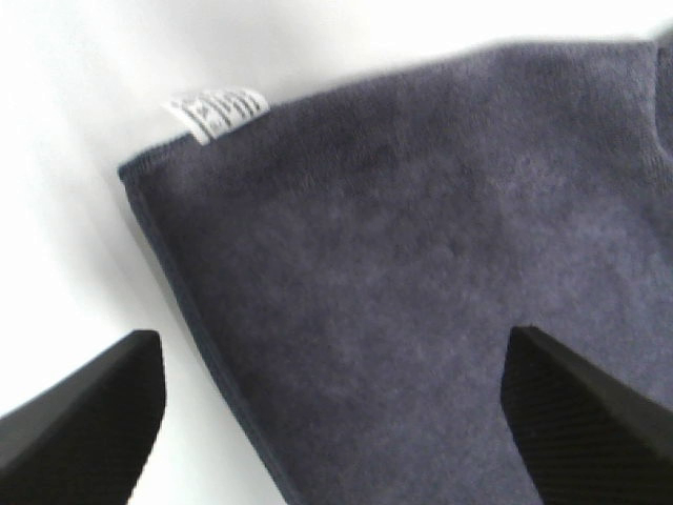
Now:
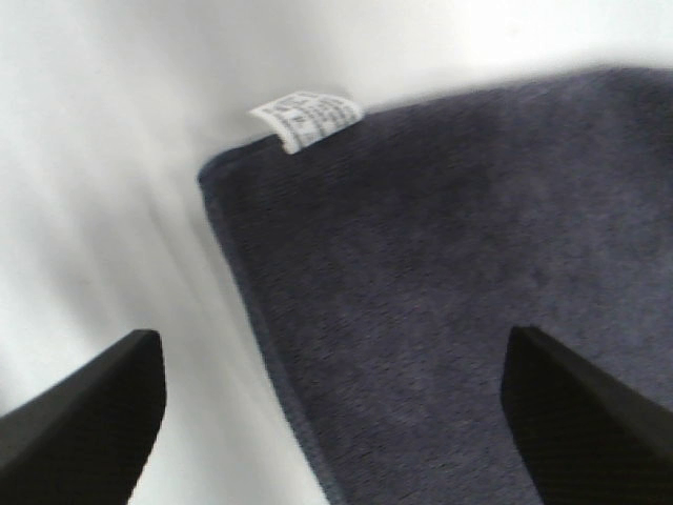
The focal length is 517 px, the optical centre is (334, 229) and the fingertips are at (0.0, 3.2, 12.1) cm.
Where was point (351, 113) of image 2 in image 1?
[254, 102]
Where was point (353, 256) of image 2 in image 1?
[276, 239]
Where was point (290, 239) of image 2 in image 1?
[215, 226]
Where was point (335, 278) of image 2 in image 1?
[261, 260]
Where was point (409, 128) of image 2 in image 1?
[313, 113]
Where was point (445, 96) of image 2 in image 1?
[343, 82]
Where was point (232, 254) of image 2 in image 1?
[161, 245]
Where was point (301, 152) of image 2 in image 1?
[212, 142]
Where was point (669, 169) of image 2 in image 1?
[571, 137]
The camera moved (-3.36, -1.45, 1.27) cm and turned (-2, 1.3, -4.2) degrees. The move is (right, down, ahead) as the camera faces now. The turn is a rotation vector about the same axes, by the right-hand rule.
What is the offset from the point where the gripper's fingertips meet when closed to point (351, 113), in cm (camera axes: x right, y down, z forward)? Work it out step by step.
In image 1: (254, 102)
Lens distortion: small
With the camera's turn undone = (254, 102) rotated by (2, -1.3, 4.2) degrees = (251, 76)
Parallax in x = 251 - 351 = -100 px
Pixels from centre = 251 - 334 = -83 px
Depth = (focal length · move right - pixels from centre · move ahead) / parallax = (517 · (-3.36) - (-83) · 1.27) / (-100) = (-1737.12 - (-105.41)) / (-100) = -1631.71 / (-100) = 16.3 cm
Right of the camera = (x - centre x) · depth / focal length = (351 - 334) · 16.3 / 517 = 0.5 cm
Down from the camera = (y - centre y) · depth / focal length = (113 - 229) · 16.3 / 517 = -3.7 cm
Offset = (right, down, depth) - fingertips = (0.5, -3.7, 16.3) - (0.0, 3.2, 12.1) = (0.5, -6.9, 4.2) cm
Between the fingers? no
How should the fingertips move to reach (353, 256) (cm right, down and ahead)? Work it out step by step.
In image 1: (276, 239)
Lens distortion: small
With the camera's turn undone = (276, 239) rotated by (2, -1.3, 4.2) degrees = (264, 216)
Parallax in x = 264 - 353 = -89 px
Pixels from centre = 264 - 334 = -70 px
Depth = (focal length · move right - pixels from centre · move ahead) / parallax = (517 · (-3.36) - (-70) · 1.27) / (-89) = (-1737.12 - (-88.9)) / (-89) = -1648.22 / (-89) = 18.5 cm
Right of the camera = (x - centre x) · depth / focal length = (353 - 334) · 18.5 / 517 = 0.7 cm
Down from the camera = (y - centre y) · depth / focal length = (256 - 229) · 18.5 / 517 = 1.0 cm
Offset = (right, down, depth) - fingertips = (0.7, 1.0, 18.5) - (0.0, 3.2, 12.1) = (0.7, -2.2, 6.4) cm
Between the fingers? no
